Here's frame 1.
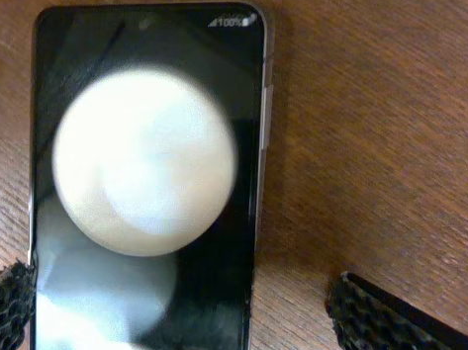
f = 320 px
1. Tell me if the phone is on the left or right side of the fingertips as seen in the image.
Left
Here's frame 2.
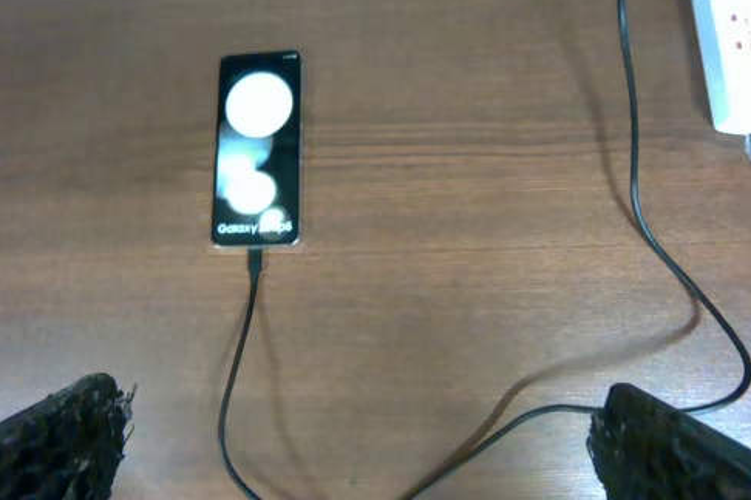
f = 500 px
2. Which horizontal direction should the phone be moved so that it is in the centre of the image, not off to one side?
Right
